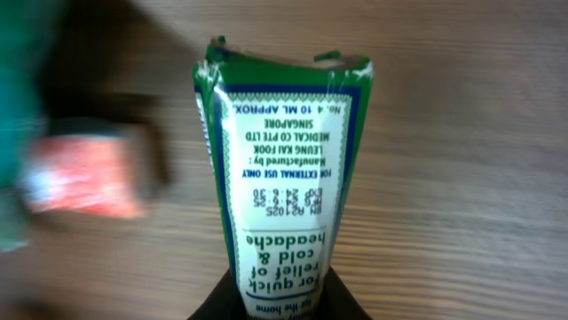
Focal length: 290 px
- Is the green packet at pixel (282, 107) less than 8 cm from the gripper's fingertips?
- yes
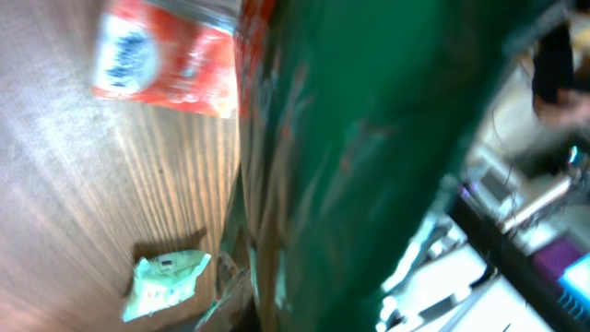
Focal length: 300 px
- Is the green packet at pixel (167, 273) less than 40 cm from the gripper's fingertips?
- yes
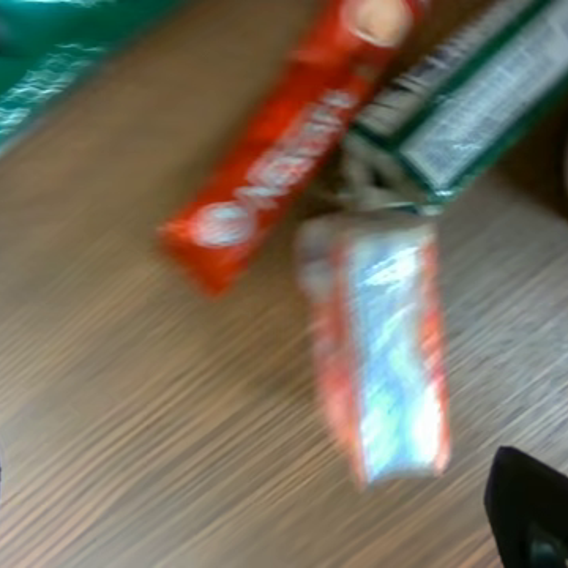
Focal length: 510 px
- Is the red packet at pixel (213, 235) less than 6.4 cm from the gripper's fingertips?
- no
